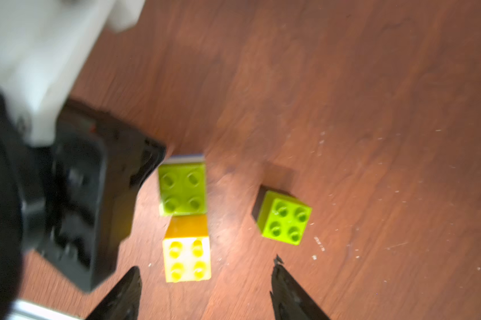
Input: Before I do anything, I need to know how wide the lime green brick at pixel <182, 179> is. Use cm.
Output: Somewhere near 3.1 centimetres.
Input: please estimate depth for the yellow brick at pixel <186, 243>
Use cm.
Output: That's 12.9 centimetres.
Input: Next, the distance between the yellow brick at pixel <186, 243> and the lime green brick at pixel <182, 179>. Use cm.
Output: Close to 4.0 centimetres.
Input: At what distance from the camera does the lime green brick at pixel <182, 179> appear? Use cm.
Output: About 12.8 centimetres from the camera.
